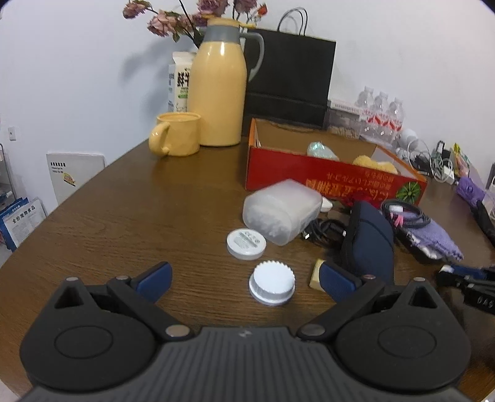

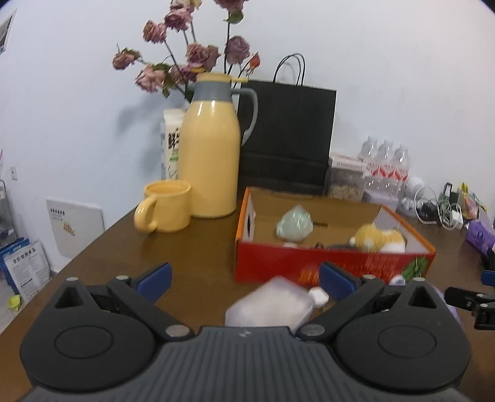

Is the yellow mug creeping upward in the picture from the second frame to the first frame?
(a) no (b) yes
b
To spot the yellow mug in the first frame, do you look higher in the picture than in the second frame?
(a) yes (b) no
a
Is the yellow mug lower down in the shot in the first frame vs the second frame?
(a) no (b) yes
a
